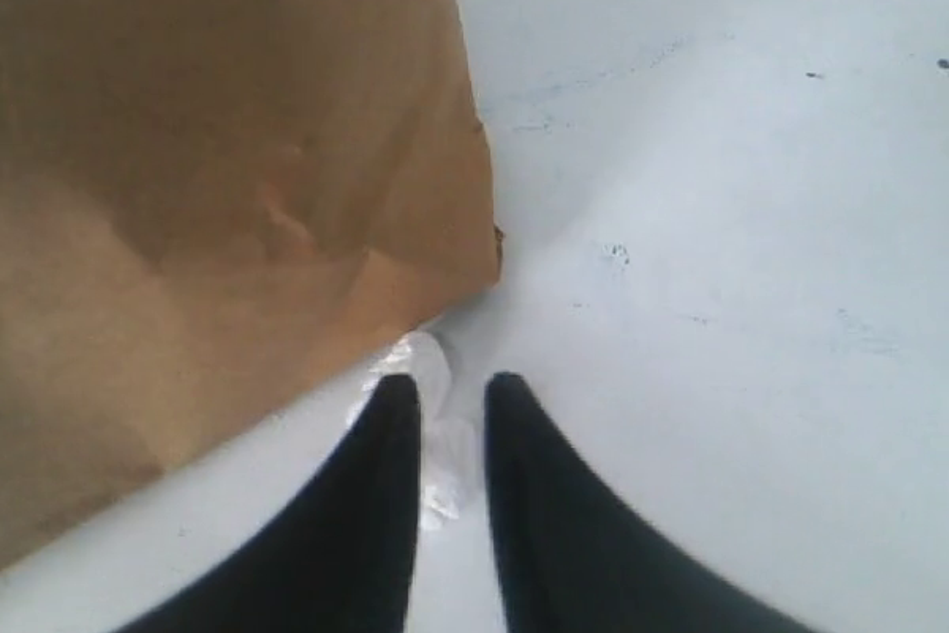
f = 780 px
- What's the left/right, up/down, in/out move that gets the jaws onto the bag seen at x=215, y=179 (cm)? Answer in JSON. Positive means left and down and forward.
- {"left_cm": 3.5, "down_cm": -3.8, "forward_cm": 0.9}
